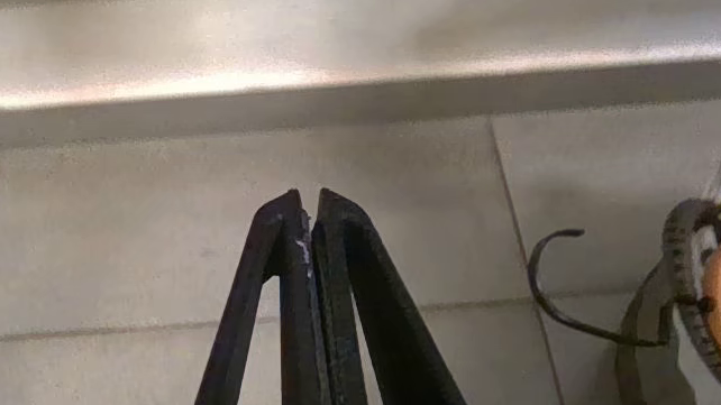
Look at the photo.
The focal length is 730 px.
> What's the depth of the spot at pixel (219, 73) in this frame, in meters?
About 0.774 m.
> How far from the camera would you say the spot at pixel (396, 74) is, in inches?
About 31.9 in.
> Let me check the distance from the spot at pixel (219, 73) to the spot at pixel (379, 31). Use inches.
About 6.7 in.
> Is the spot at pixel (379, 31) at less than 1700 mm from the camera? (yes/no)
Yes.
